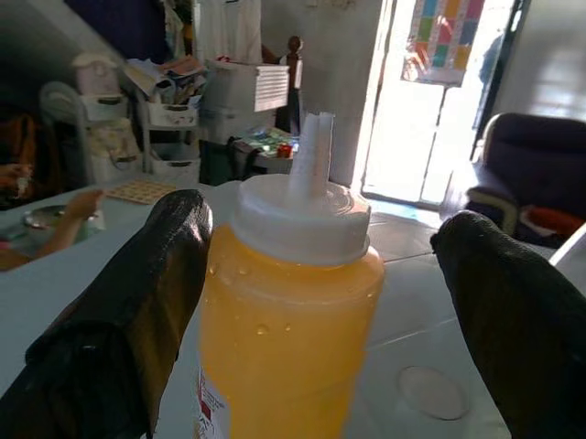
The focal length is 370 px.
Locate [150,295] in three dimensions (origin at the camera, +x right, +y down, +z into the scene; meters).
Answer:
(-0.024, 0.013, 0.061)

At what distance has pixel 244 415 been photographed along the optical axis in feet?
0.359

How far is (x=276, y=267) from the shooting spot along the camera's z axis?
0.089 metres

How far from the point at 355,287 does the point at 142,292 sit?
0.050 meters

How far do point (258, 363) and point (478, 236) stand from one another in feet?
0.206

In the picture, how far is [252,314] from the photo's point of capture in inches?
3.46

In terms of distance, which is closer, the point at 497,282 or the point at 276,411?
the point at 497,282

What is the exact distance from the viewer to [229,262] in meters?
0.092

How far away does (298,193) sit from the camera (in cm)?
9.0

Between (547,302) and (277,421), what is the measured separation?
3.26 inches

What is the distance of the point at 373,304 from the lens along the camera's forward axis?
0.096 m

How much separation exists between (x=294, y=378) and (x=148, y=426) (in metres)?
0.042

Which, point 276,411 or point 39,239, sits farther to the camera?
point 39,239

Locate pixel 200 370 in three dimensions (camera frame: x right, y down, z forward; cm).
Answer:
(-2.8, 4.7, 11.3)

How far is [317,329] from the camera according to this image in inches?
3.48

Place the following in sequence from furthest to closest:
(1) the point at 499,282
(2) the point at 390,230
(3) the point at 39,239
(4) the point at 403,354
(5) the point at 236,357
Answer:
(3) the point at 39,239 → (2) the point at 390,230 → (4) the point at 403,354 → (5) the point at 236,357 → (1) the point at 499,282

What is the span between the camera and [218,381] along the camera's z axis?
108mm

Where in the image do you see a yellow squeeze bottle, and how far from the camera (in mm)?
(291, 312), 86 mm
